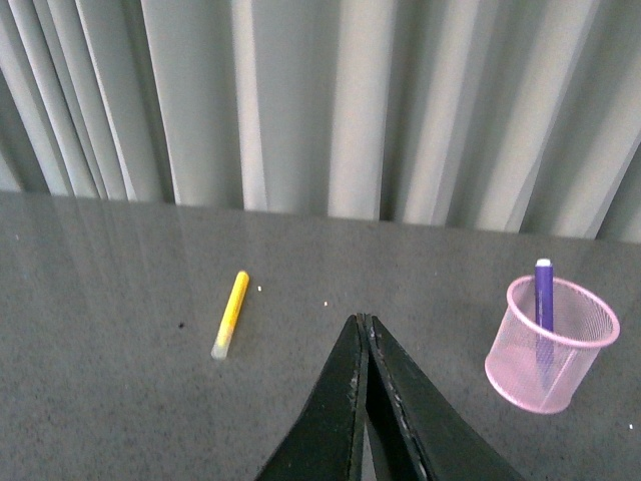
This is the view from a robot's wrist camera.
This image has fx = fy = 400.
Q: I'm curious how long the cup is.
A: 5.0 inches
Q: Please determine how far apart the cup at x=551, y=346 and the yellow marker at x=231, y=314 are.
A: 12.2 inches
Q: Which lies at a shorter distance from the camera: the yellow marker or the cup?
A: the cup
